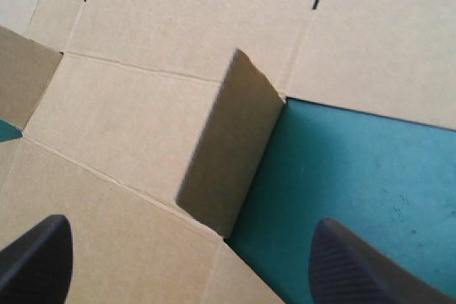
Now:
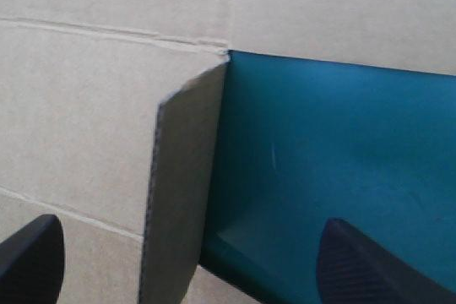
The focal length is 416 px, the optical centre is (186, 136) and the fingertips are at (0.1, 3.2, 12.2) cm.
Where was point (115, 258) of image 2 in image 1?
[164, 235]
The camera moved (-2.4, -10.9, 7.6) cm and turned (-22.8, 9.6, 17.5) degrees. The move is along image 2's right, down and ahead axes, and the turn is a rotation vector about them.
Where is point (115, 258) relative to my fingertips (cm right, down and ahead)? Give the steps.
Same point in image 1: (164, 235)
Lens distortion: small
With the camera's turn undone = (164, 235) rotated by (22.8, -9.6, -17.5) degrees = (100, 82)
Parallax in y = 82 − 258 = -176 px
Pixels from centre = 82 − 136 = -54 px
Depth = (focal length × move down − pixels from centre × move ahead) / parallax = (416 × (-10.9) − (-54) × 7.6) / (-176) = (-4534.4 − (-410.4)) / (-176) = -4124 / (-176) = 23.4 cm
Right of the camera = (x − centre x) × depth / focal length = (115 − 186) × 23.4 / 416 = -4.0 cm
Down from the camera = (y − centre y) × depth / focal length = (258 − 136) × 23.4 / 416 = 6.9 cm
Offset = (right, down, depth) − fingertips = (-4.0, 6.9, 23.4) − (0.1, 3.2, 12.2) = (-4.1, 3.7, 11.2) cm
Is that point where the fingertips would close? no
